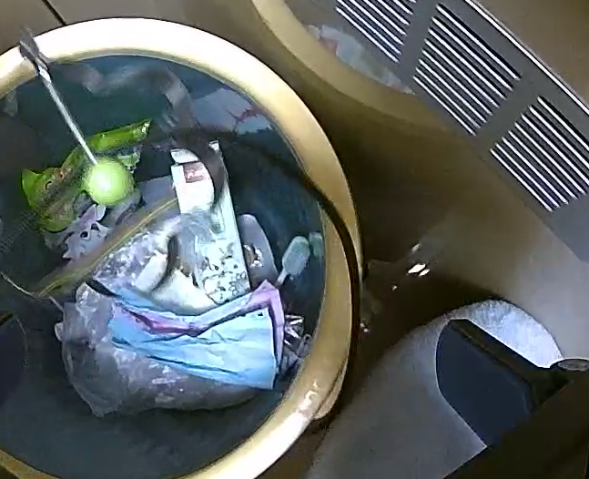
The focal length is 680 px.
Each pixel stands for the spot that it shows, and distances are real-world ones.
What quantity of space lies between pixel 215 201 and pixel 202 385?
0.474 ft

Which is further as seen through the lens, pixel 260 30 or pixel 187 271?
pixel 187 271

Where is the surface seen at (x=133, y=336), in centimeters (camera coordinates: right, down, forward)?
(-12.6, 7.8, 52.9)

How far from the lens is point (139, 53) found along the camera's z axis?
38.8 cm

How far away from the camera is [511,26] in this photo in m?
0.157

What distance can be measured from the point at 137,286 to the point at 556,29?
44.1 centimetres

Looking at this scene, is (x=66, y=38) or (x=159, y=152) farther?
(x=159, y=152)

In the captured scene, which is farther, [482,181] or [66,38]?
[66,38]

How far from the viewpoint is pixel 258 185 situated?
505 millimetres

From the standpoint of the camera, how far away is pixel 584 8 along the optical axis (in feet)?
0.423

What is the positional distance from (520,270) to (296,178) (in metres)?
0.145

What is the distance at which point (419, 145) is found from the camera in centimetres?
28.4

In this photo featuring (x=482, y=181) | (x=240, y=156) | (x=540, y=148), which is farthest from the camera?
(x=240, y=156)

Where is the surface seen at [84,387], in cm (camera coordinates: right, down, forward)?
(-17.0, 12.4, 53.6)

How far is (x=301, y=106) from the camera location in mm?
374

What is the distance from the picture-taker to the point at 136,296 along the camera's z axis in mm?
535

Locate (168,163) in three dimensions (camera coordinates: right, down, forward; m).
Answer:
(-0.098, -0.059, 0.525)

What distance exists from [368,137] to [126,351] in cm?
29.2

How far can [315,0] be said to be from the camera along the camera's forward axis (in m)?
0.251

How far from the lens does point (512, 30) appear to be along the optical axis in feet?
0.522

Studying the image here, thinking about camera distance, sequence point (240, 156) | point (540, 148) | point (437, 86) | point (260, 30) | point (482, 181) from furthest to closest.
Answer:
point (240, 156) > point (260, 30) > point (482, 181) > point (437, 86) > point (540, 148)

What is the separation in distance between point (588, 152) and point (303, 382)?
21.3 centimetres

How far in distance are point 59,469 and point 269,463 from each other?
17.1 cm
